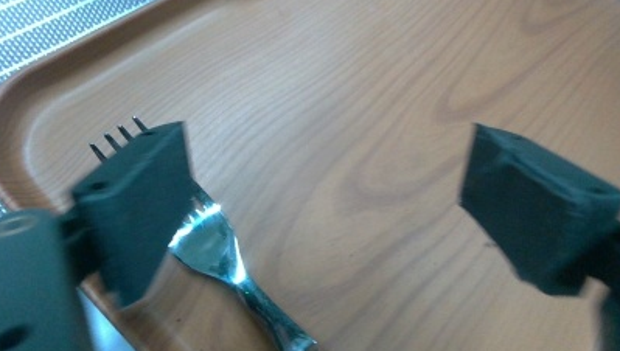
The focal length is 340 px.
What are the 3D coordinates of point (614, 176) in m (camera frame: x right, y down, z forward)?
(0.183, 0.000, 0.204)

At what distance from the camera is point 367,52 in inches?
6.90

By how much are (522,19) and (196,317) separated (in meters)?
0.25

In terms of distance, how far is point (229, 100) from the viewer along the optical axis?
14.8cm

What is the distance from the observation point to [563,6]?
233mm

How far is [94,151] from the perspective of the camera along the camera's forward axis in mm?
125

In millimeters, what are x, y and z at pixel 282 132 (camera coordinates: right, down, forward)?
(-13, -19, 151)

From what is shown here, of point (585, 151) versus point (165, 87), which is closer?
point (165, 87)

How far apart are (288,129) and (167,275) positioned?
7.7cm

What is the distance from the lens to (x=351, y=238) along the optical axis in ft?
0.48

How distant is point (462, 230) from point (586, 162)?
4.07 inches

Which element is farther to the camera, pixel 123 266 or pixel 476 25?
pixel 476 25

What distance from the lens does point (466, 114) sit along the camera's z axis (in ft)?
0.60

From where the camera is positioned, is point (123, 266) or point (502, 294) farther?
point (502, 294)

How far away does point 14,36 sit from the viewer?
0.13 meters

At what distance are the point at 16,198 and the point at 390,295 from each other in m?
0.14

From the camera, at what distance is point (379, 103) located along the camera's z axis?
0.555 feet

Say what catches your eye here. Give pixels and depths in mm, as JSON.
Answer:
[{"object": "wooden-handled steel fork", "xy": [226, 260], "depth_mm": 130}]
